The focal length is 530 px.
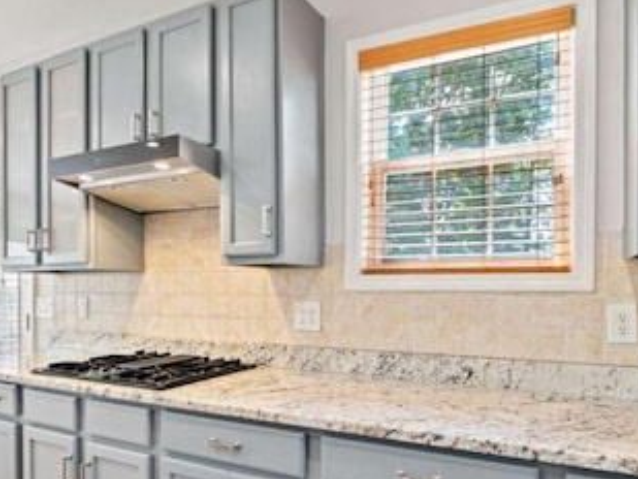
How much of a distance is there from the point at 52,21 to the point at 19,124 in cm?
67

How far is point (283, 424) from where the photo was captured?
1499 millimetres

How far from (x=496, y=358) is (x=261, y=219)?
1.03 m

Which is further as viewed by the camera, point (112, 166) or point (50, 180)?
point (50, 180)

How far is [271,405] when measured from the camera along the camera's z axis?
1.56 metres

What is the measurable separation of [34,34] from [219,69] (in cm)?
172

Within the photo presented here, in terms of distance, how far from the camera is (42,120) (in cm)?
284

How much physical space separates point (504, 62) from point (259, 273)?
1.34 meters

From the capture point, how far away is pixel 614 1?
5.87 feet

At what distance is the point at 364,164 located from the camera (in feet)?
7.32

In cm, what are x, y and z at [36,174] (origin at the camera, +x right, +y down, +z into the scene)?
(-143, -30, 285)

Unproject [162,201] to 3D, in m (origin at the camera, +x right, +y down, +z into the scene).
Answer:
(-0.74, -0.16, 2.64)

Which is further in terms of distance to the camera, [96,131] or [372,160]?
[96,131]

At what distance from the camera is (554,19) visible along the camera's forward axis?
1881 mm

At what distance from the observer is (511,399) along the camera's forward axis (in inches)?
63.5

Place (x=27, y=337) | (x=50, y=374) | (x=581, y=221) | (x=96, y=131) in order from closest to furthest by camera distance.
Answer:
(x=581, y=221) → (x=50, y=374) → (x=96, y=131) → (x=27, y=337)

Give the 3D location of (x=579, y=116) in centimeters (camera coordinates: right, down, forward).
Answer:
(89, -41, 180)

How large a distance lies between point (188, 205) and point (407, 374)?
4.52 feet

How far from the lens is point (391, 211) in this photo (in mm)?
2175

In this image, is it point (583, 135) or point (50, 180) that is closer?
point (583, 135)

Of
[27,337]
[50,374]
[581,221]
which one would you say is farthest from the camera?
[27,337]

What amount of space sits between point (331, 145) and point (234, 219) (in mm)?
523

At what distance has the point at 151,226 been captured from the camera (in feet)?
9.39
